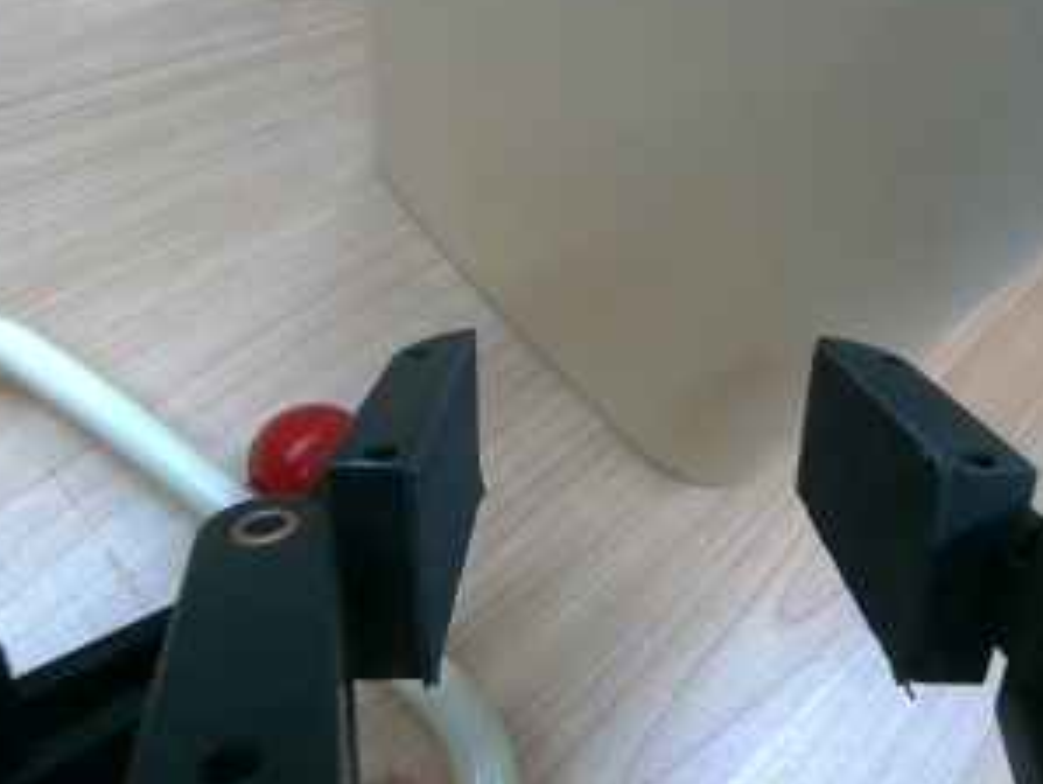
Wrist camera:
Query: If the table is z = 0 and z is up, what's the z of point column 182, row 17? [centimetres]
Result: Point column 182, row 17 is 0.0 centimetres above the table.
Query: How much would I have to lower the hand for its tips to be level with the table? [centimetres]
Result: To bring its tips level with the table, the hand must descend 6.0 centimetres.
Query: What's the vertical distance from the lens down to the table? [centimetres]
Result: The lens's height over the table is 15.9 centimetres.
